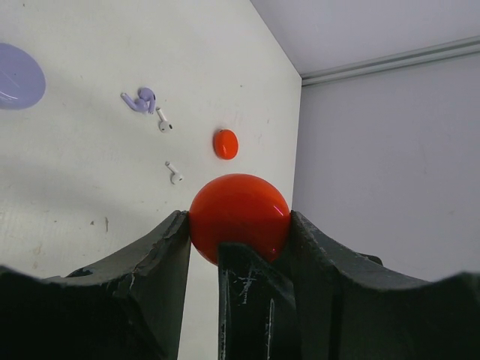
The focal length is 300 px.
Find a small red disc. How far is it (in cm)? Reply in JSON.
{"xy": [225, 143], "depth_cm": 46.2}
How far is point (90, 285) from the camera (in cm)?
5.3
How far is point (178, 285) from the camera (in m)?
0.118
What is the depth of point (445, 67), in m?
0.662
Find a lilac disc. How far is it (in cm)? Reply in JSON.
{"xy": [16, 75], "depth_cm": 22.7}
